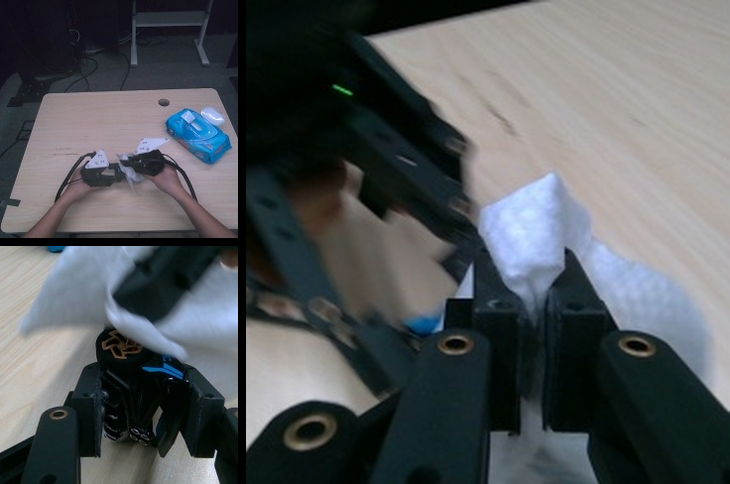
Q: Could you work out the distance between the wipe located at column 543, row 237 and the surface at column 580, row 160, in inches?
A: around 7.6 inches
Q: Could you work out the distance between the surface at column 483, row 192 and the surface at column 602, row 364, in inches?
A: around 7.6 inches
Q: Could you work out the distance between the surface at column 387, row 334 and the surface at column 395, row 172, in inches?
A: around 2.0 inches
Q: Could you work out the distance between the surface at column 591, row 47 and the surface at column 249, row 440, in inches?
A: around 14.4 inches
